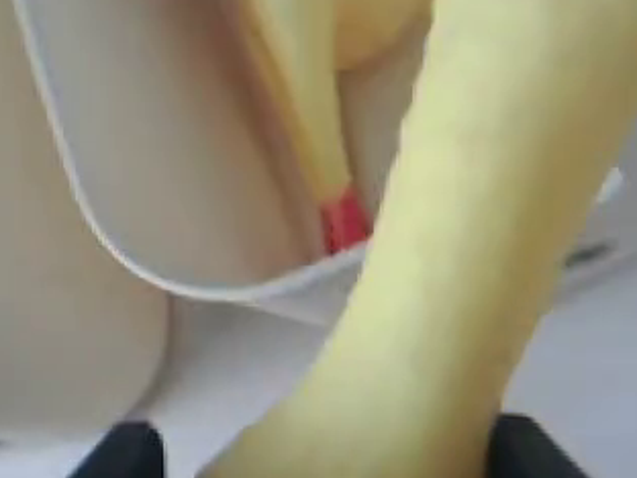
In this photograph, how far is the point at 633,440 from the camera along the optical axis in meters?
0.333

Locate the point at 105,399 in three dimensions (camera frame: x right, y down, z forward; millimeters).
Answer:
(-83, 63, 395)

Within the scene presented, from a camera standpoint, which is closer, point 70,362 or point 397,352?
point 397,352

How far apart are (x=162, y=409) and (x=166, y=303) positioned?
0.143ft

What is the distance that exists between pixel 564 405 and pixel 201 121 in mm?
159

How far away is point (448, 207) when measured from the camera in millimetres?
99

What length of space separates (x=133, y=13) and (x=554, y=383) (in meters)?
0.194

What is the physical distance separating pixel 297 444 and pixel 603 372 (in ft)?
0.850

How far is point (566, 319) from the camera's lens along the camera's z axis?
352 mm

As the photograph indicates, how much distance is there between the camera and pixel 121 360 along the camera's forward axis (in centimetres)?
38.9

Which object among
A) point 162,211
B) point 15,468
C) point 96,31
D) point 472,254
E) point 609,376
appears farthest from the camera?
point 15,468

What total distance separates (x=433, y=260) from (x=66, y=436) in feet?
1.127

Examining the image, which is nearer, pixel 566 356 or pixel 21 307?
pixel 21 307

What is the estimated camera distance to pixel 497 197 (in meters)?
0.098

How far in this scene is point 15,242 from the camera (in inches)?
12.62

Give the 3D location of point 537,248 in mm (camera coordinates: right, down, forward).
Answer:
(22, 1, 100)

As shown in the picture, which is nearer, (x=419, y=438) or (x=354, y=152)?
(x=419, y=438)

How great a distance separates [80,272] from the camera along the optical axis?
0.356 metres

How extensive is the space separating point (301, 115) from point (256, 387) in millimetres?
121

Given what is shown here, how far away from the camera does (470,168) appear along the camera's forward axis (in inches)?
3.88

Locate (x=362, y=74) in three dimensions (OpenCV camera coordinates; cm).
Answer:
(1.7, -6.5, 39.7)

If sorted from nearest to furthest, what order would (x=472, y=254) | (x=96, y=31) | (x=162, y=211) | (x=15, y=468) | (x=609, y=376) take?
(x=472, y=254), (x=162, y=211), (x=96, y=31), (x=609, y=376), (x=15, y=468)

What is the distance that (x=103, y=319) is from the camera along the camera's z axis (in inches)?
14.60
